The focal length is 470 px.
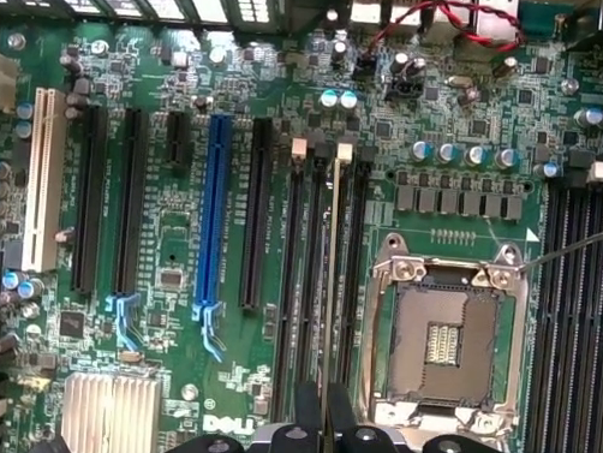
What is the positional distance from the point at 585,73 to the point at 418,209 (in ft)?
0.34

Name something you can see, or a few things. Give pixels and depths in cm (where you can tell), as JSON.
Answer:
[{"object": "ram", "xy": [333, 286]}, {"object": "white clip", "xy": [345, 150], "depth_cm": 21.2}, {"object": "CPU socket", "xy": [448, 341], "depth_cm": 23.3}]

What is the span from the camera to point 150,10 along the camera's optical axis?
21.3 cm

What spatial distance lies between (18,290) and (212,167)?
0.11 meters

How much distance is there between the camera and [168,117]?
223mm

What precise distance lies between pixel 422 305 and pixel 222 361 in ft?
0.33

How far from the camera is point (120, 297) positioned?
0.723ft

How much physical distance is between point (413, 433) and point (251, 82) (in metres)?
0.18

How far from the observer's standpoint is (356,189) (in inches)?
9.02

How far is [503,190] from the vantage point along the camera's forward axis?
0.760ft

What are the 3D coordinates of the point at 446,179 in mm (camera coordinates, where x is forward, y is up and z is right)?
(231, 23, 70)

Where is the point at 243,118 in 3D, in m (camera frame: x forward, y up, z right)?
(0.230, 0.053, -0.029)

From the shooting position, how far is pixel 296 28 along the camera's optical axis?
230 millimetres

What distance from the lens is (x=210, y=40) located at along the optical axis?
229 mm

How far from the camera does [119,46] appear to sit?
22.8cm
